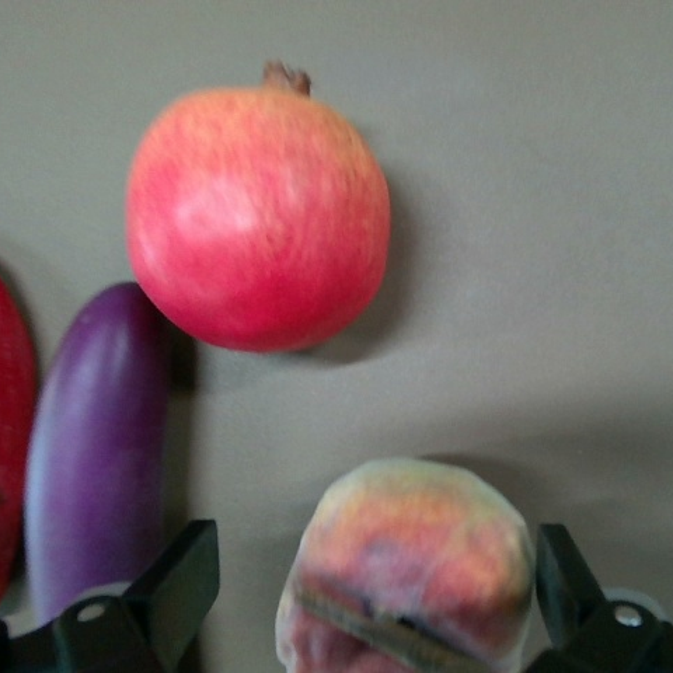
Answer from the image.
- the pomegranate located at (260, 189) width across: 7.3 cm
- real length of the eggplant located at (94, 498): 9.5 cm
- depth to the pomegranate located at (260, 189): 13.3 cm
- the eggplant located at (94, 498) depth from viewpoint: 16.9 cm
